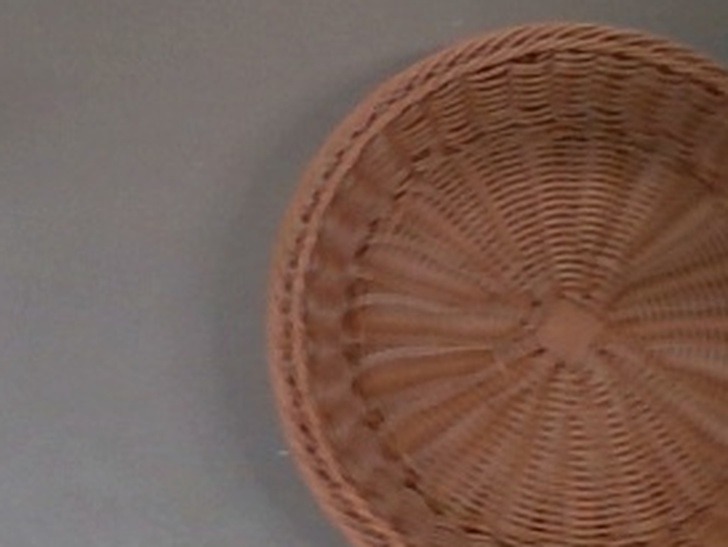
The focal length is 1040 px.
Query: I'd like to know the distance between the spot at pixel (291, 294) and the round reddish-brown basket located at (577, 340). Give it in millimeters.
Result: 149 mm.
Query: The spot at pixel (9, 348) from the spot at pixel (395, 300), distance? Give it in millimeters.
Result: 198 mm.
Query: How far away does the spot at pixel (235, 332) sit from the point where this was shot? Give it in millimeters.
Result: 532 mm.
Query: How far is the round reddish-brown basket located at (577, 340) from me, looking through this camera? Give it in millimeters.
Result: 520 mm.
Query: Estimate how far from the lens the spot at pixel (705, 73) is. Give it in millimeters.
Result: 504 mm.
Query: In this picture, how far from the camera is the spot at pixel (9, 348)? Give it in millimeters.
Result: 529 mm.
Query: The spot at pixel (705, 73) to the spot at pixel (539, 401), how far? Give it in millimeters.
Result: 181 mm.
